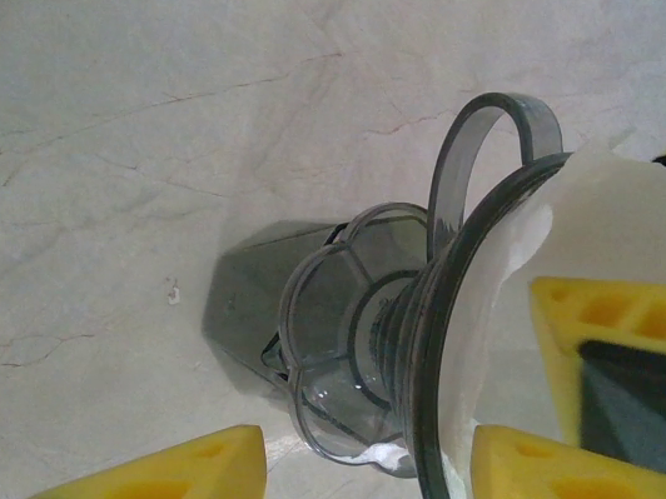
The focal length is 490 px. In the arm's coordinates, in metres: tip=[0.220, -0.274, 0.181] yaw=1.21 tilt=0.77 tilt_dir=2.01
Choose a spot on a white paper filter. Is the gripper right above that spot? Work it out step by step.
White paper filter: pixel (622, 214)
Spot straight below the gripper: (172, 362)
Gap right in the picture ~ 0.062 m
Gap up in the picture ~ 0.048 m
Picture right, in the arm's axes = (cos(yaw), sin(yaw)) = (cos(1.21), sin(1.21)) = (0.353, 0.936)
Picture up, in the arm's axes = (-sin(yaw), cos(yaw)) = (-0.936, 0.353)
Move = gap right * picture right + gap up * picture up = 0.062 * (0.353, 0.936) + 0.048 * (-0.936, 0.353) = (-0.023, 0.075) m
Goal = tip + move = (0.220, -0.274) + (-0.023, 0.075) = (0.197, -0.199) m
Length of the move = sqrt((-0.023)**2 + 0.075**2) = 0.078 m
Lined up (within 0.02 m)? 0.078 >= 0.02, so no
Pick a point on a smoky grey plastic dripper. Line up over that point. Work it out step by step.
Smoky grey plastic dripper: pixel (348, 327)
Spot straight below the gripper: (172, 362)
Gap right in the picture ~ 0.032 m
Gap up in the picture ~ 0.020 m
Picture right, in the arm's axes = (cos(yaw), sin(yaw)) = (cos(1.21), sin(1.21)) = (0.353, 0.936)
Picture up, in the arm's axes = (-sin(yaw), cos(yaw)) = (-0.936, 0.353)
Move = gap right * picture right + gap up * picture up = 0.032 * (0.353, 0.936) + 0.020 * (-0.936, 0.353) = (-0.007, 0.037) m
Goal = tip + move = (0.220, -0.274) + (-0.007, 0.037) = (0.213, -0.237) m
Length of the move = sqrt((-0.007)**2 + 0.037**2) = 0.038 m
Lined up before moving (within 0.02 m)? 0.038 >= 0.02, so no
